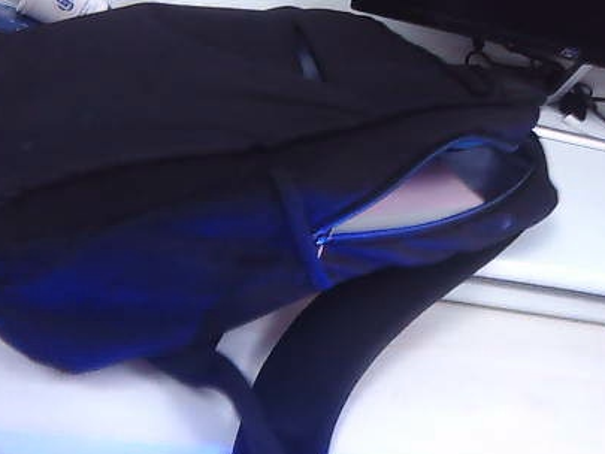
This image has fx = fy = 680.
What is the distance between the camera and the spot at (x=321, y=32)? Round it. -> 58 cm
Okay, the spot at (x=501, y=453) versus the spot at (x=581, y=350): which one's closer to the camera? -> the spot at (x=501, y=453)
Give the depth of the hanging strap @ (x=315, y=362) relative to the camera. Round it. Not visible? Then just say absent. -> 42 cm
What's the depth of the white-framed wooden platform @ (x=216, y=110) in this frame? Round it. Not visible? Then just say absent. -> absent
